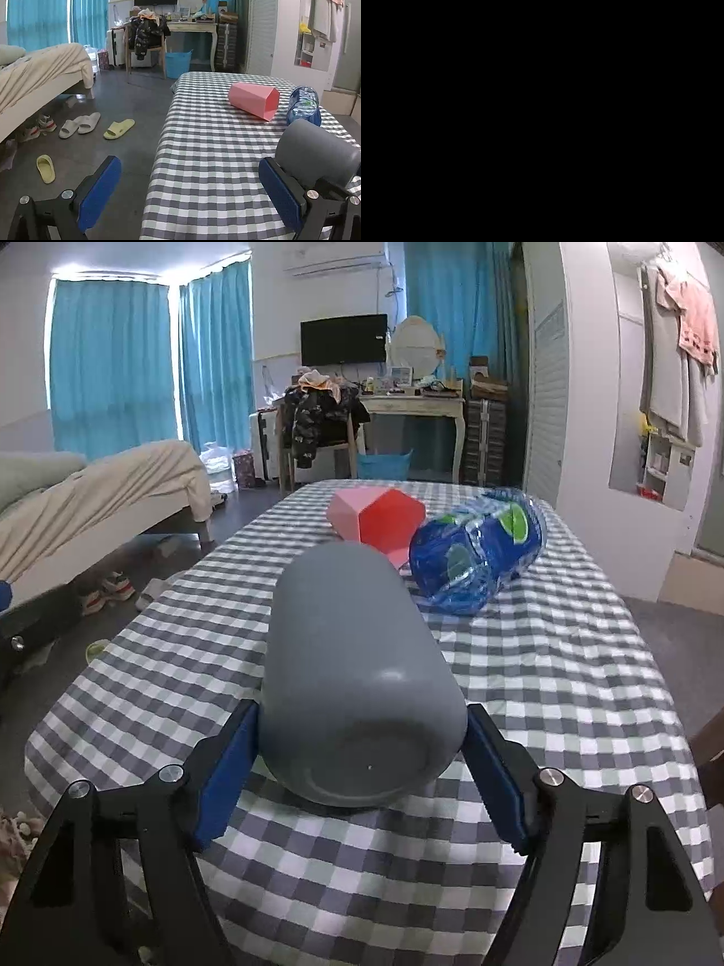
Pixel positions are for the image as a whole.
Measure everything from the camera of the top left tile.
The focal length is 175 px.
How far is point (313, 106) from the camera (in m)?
0.240
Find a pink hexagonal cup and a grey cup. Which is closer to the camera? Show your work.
Pink hexagonal cup: at (253, 99), depth ≈ 30.9 cm
Grey cup: at (317, 150), depth ≈ 14.7 cm
Compare the depths: 14.7 < 30.9
Closer to the camera: grey cup
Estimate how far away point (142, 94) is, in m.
1.710
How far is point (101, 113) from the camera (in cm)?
136.0
